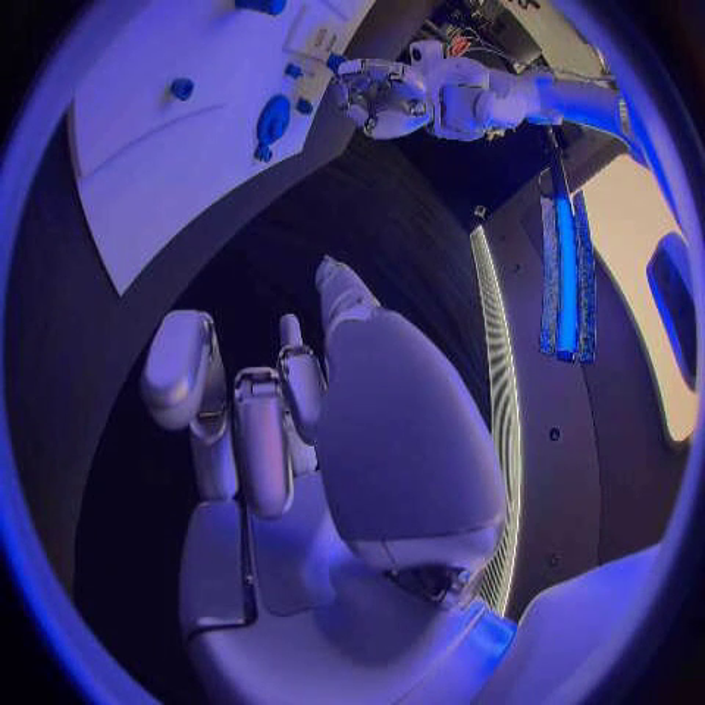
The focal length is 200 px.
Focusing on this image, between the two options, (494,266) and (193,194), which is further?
(494,266)

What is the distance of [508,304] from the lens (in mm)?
1554

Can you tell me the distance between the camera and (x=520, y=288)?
148.6cm

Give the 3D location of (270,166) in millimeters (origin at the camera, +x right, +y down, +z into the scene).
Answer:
(-137, -268, 281)

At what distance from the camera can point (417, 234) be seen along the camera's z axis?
1.45 m

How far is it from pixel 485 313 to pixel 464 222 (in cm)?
151.1

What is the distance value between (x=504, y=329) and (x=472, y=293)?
1.444 ft

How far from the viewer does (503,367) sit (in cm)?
137.7

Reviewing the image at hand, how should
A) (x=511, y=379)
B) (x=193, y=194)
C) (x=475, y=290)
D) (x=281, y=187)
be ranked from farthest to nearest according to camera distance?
(x=475, y=290)
(x=511, y=379)
(x=281, y=187)
(x=193, y=194)

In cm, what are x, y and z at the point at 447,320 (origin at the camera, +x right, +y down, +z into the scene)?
(70.5, -18.2, 129.1)

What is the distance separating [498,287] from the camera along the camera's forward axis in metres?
1.75

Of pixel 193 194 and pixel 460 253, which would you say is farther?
pixel 460 253

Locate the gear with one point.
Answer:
[275, 119]

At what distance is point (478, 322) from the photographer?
1.61m

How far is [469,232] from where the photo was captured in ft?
8.30

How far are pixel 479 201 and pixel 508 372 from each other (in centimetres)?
220.8

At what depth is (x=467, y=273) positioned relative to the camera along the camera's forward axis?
6.037 ft

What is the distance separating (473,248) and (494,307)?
3.389 ft
